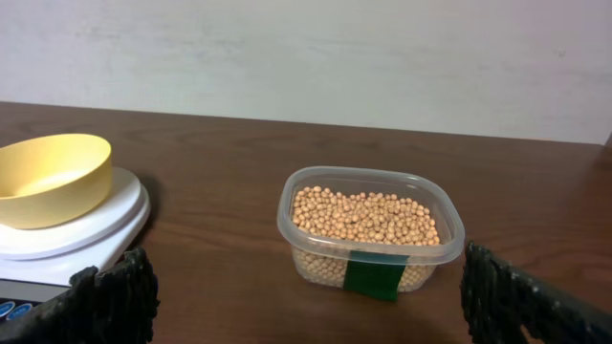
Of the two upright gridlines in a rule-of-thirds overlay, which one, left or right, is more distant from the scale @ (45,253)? Right
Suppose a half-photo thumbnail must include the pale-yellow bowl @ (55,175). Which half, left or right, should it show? Left
